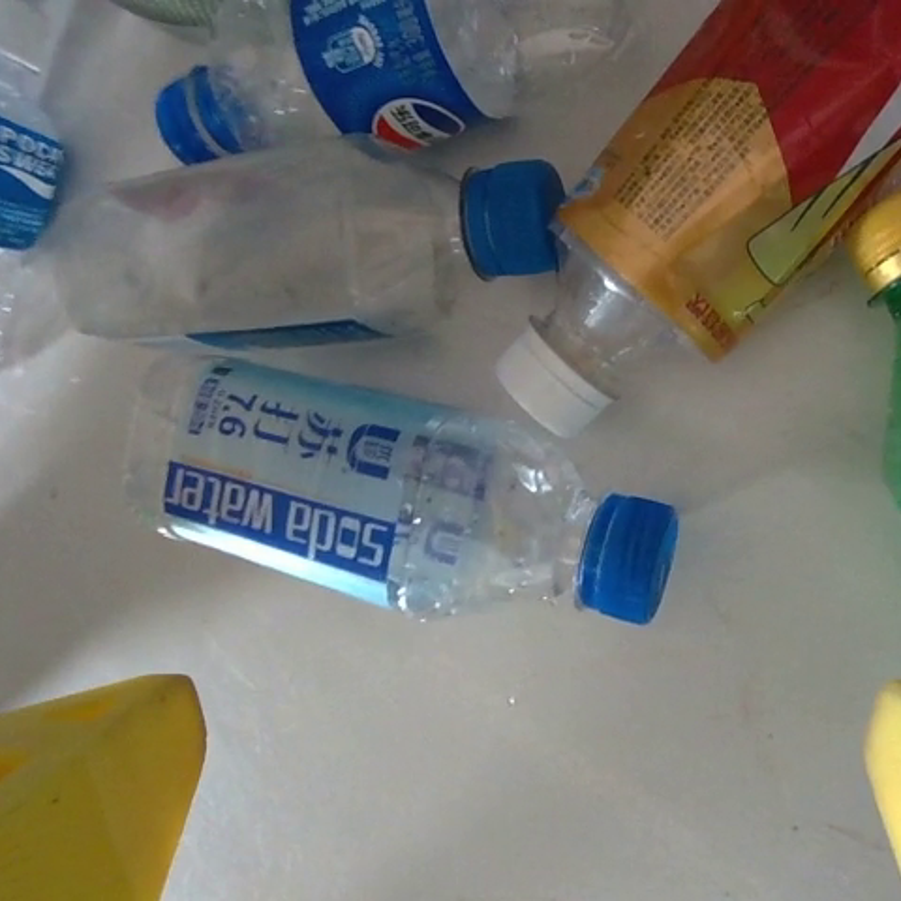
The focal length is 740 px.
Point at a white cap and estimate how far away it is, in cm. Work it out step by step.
Position in the image: (552, 393)
Endpoints: (509, 351), (588, 422)
Size in pixels = sqrt((588 - 509)**2 + (422 - 351)**2) = 106 px
Actual size ~ 2.8 cm
Distance from the camera = focal length * actual size / size in pixels = 740 * 2.8 / 106 = 19.5 cm
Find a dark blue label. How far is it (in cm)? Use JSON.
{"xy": [376, 66], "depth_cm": 19.6}
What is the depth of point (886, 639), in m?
0.199
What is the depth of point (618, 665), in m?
0.225
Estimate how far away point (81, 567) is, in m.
0.304
